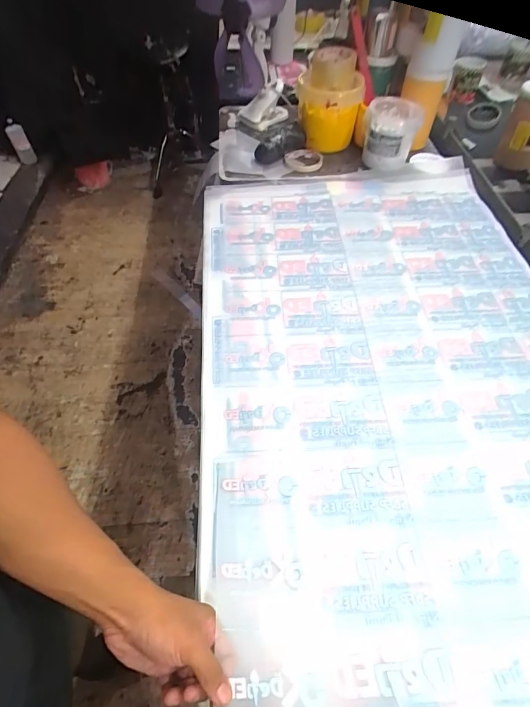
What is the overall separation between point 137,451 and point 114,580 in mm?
1083

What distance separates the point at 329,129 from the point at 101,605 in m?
1.048

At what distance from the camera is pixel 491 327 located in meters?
0.663

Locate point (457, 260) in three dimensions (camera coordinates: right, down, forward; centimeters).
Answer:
(36.9, -17.7, 75.8)

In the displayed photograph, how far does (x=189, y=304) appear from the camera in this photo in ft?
6.184

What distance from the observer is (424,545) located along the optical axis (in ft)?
1.497

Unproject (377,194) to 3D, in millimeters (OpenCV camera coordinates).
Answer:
(255, -361, 900)

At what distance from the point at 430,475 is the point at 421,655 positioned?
191mm

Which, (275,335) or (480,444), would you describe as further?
(275,335)

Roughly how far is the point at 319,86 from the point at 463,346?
29.32 inches

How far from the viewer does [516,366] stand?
613mm

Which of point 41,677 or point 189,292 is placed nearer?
point 41,677

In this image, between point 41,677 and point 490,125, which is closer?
point 41,677

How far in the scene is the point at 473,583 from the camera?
43.4 centimetres

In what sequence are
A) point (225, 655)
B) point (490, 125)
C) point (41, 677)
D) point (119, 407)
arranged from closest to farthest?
point (225, 655) → point (41, 677) → point (490, 125) → point (119, 407)

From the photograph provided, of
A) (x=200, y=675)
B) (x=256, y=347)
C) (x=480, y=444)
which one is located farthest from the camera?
(x=256, y=347)

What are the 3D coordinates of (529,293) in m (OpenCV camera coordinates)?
(0.475, -0.108, 0.710)

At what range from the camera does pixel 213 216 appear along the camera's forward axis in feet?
2.699

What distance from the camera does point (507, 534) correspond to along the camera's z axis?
18.34 inches

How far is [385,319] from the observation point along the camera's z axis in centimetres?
67.2

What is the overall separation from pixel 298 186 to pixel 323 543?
0.768 m

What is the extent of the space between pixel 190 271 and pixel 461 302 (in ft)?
5.091

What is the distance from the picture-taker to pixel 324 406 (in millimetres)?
565
